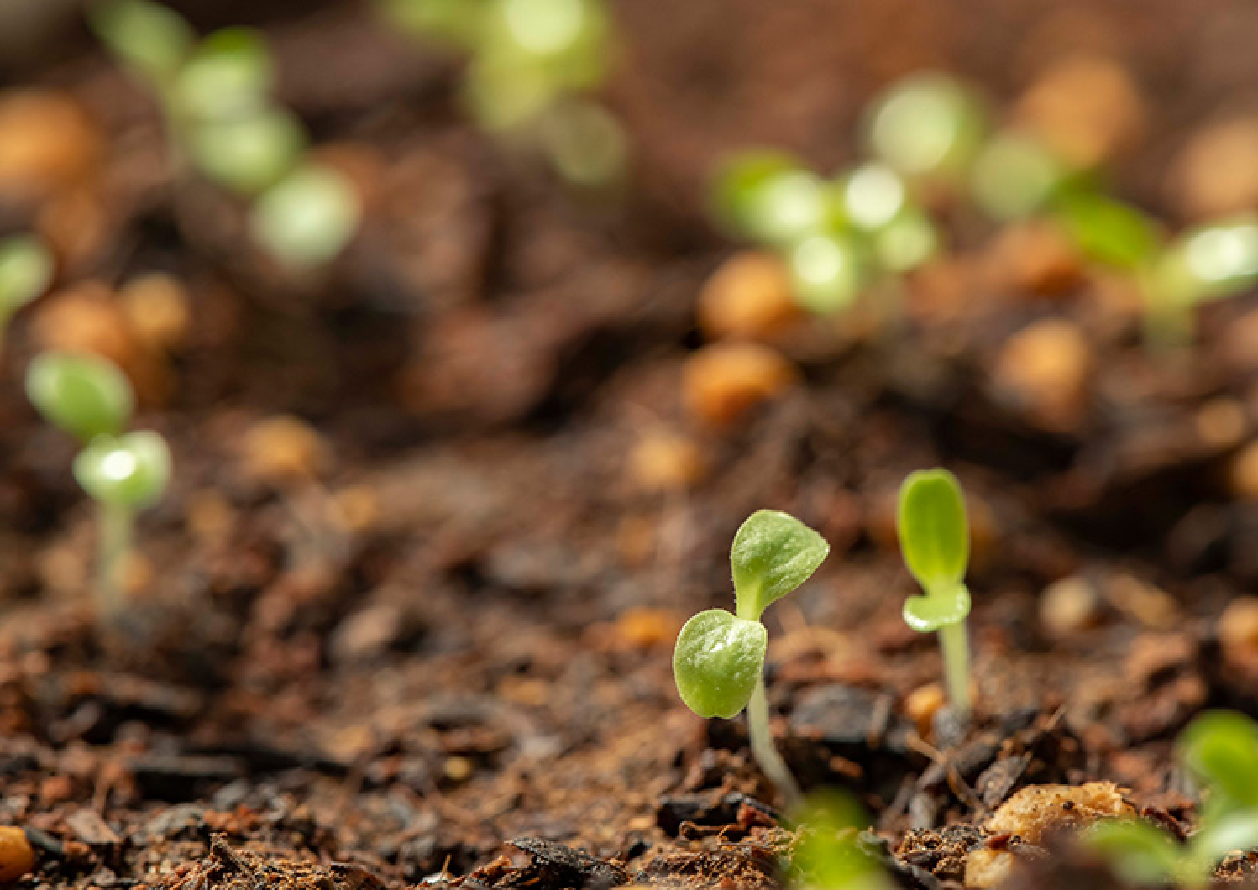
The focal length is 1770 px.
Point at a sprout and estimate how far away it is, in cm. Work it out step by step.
Location: (744, 638)
Edges: (765, 773), (771, 511)
Apparent span = √((771 − 765)² + (773 − 511)²) = 262 px
Actual span ≈ 1.6 cm
Depth = focal length × actual span / apparent span = 1770 × 1.6 / 262 = 10.8 cm
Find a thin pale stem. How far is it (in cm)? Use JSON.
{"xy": [768, 748], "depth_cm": 11.0}
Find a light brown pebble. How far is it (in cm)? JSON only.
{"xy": [733, 380], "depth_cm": 14.8}
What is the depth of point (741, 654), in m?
0.102
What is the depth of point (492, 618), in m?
0.141
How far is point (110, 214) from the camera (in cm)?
17.1
